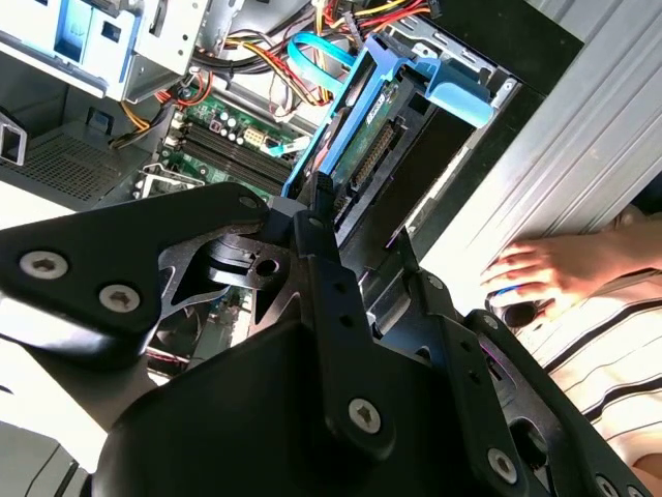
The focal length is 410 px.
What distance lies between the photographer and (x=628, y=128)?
1.459 feet

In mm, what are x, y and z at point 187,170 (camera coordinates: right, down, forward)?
(-159, -85, 457)

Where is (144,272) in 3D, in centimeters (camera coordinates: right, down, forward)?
(-3.4, 0.5, 7.4)

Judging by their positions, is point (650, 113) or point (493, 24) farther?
point (650, 113)

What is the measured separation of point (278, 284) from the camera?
0.374 feet

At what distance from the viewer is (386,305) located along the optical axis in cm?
13.2

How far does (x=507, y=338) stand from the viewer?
0.385 ft

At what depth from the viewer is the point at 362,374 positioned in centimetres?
7.3

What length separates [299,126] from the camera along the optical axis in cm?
44.0

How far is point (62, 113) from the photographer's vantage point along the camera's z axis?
0.431 m

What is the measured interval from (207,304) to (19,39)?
32.0 cm

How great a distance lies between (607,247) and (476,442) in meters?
0.522

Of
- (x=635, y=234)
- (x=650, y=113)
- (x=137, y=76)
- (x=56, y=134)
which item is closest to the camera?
(x=137, y=76)

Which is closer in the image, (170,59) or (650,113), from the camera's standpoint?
(170,59)

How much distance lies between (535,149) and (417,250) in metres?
0.242

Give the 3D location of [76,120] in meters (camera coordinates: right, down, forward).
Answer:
(-0.274, -0.136, 0.437)

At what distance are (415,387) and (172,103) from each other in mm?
380

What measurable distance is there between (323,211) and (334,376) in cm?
7.0

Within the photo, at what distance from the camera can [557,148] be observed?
0.459 meters

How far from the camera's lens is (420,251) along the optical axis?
323 millimetres

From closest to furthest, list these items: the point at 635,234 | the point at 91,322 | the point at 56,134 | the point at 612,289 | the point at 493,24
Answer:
the point at 91,322, the point at 493,24, the point at 56,134, the point at 635,234, the point at 612,289

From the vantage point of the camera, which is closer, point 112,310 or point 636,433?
point 112,310

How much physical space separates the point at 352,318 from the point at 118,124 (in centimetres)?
44.9
